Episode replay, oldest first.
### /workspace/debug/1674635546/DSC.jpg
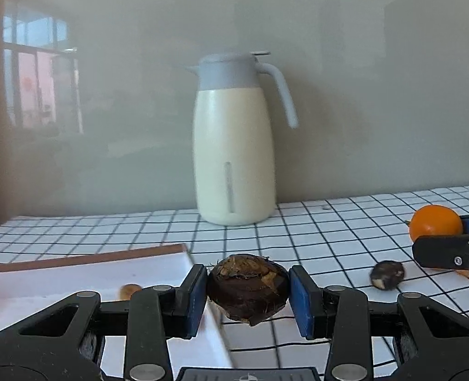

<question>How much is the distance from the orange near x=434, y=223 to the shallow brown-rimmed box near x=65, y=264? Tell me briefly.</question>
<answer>~35.7 cm</answer>
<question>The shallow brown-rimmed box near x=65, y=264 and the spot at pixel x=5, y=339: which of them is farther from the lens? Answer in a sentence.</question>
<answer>The shallow brown-rimmed box near x=65, y=264 is further away.</answer>
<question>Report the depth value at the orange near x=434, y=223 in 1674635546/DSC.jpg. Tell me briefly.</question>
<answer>Estimated at 17.8 cm.</answer>
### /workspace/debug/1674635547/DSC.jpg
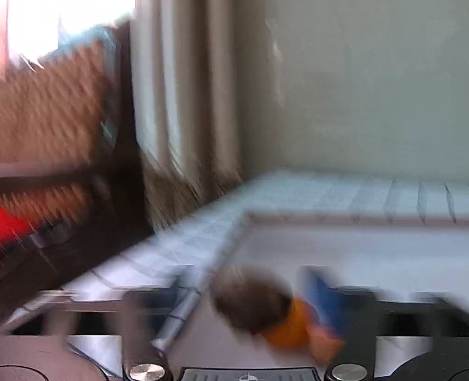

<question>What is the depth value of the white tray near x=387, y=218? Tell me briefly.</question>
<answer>Roughly 30.6 cm from the viewpoint.</answer>
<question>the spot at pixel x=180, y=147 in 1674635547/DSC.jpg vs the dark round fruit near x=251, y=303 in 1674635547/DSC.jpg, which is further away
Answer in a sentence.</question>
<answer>My answer is the spot at pixel x=180, y=147 in 1674635547/DSC.jpg.</answer>
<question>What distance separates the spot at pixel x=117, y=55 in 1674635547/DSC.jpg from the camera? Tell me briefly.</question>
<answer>Estimated at 70.5 cm.</answer>
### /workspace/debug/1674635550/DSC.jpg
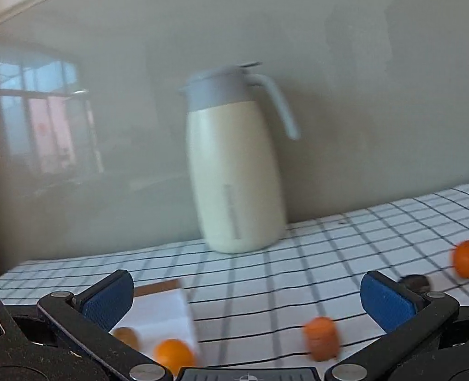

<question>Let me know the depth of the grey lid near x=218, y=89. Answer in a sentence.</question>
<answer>Its depth is about 47.1 cm.</answer>
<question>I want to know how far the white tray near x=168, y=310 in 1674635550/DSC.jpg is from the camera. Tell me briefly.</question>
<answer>33.6 cm from the camera.</answer>
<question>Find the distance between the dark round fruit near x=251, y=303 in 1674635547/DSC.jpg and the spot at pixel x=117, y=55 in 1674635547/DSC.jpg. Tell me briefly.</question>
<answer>72.2 cm or so.</answer>
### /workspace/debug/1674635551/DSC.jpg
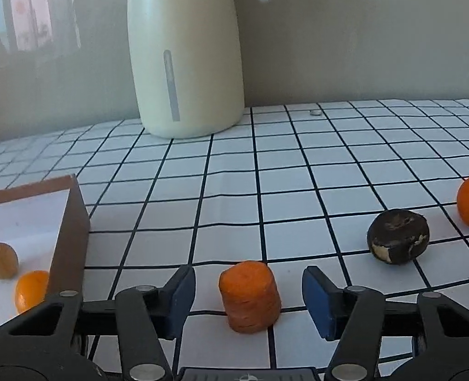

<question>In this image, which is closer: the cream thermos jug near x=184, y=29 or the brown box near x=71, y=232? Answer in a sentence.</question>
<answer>Pretty sure it's the brown box.</answer>
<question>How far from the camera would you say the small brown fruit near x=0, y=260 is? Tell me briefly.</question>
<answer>About 19.1 cm from the camera.</answer>
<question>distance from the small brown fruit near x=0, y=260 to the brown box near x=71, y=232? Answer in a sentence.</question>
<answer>My estimate is 6.0 cm.</answer>
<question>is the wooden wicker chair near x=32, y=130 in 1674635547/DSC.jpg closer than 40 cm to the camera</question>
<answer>no</answer>
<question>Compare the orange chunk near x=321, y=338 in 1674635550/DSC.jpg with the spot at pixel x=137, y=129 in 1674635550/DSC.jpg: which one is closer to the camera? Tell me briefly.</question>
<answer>Closer: the orange chunk near x=321, y=338 in 1674635550/DSC.jpg</answer>
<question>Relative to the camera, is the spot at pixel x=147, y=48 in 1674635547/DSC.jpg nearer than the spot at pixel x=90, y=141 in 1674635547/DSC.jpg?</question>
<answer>yes</answer>
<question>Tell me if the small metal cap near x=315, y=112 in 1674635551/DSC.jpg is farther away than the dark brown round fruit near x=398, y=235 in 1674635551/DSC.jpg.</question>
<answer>yes</answer>
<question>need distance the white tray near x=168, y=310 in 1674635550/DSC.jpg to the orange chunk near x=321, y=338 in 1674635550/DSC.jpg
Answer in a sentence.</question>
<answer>My estimate is 16.6 cm.</answer>
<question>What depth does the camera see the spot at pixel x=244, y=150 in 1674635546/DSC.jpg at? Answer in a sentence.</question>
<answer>The depth is 52.0 cm.</answer>
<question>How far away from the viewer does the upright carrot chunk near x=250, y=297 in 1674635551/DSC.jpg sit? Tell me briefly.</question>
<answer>Around 15.5 cm.</answer>
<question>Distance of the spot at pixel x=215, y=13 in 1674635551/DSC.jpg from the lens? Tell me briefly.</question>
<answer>33.7 cm.</answer>
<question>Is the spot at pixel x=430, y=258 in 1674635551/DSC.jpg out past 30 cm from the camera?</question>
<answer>no</answer>
